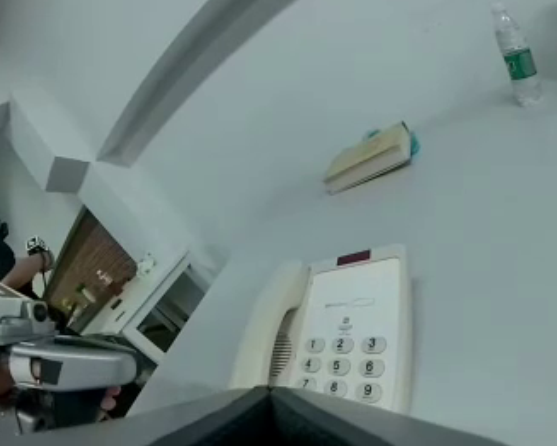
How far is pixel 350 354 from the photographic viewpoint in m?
0.186

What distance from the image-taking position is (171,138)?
4.225 feet

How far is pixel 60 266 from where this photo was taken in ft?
8.948

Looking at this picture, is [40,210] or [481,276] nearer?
[481,276]

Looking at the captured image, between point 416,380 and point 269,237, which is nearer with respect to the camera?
point 416,380

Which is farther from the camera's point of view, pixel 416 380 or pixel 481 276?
pixel 481 276

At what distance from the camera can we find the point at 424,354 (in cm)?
19.8

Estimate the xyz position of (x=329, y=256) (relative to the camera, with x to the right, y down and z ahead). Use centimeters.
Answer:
(9.1, 5.8, 44.9)

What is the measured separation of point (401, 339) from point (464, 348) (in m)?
0.074

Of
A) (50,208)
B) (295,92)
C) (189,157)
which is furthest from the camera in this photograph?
(50,208)

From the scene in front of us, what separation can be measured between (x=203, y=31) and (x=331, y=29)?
50.9 cm

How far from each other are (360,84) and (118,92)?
1075 millimetres

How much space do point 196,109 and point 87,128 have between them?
704 millimetres

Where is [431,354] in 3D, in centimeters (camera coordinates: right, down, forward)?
(14.1, 11.5, 19.4)

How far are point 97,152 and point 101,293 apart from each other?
2.078 meters

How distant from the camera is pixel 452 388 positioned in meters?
0.157

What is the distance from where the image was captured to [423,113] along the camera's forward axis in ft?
2.812

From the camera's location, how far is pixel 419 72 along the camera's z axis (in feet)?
2.640

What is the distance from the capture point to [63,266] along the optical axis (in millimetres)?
2693

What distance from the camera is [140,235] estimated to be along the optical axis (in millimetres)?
1522

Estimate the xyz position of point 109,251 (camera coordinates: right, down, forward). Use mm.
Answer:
(-1554, 217, 2115)

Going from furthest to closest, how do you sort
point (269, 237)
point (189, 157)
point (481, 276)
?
point (189, 157) > point (269, 237) > point (481, 276)

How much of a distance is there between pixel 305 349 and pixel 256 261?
0.415 meters
